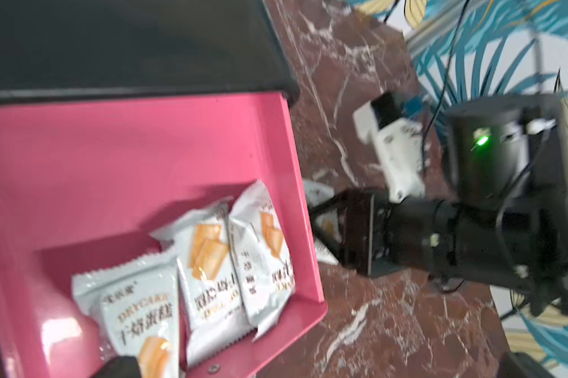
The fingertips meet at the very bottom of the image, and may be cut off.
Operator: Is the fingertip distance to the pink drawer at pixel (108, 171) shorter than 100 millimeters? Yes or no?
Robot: no
